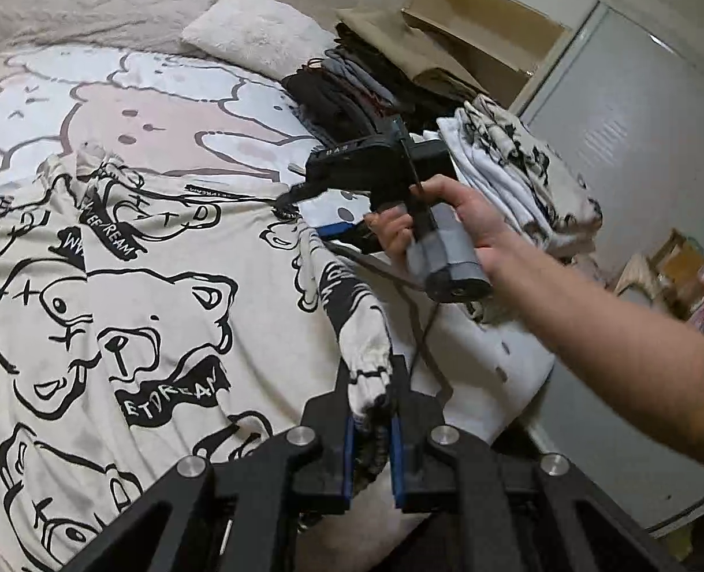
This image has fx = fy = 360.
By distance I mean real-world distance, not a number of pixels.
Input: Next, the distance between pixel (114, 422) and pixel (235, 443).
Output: 7.4 cm
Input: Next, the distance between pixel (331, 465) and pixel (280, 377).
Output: 16.9 cm
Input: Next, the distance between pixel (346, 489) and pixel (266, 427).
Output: 14.9 cm
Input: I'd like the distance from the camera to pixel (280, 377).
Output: 23.8 cm
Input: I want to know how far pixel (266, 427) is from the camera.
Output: 20.3 cm
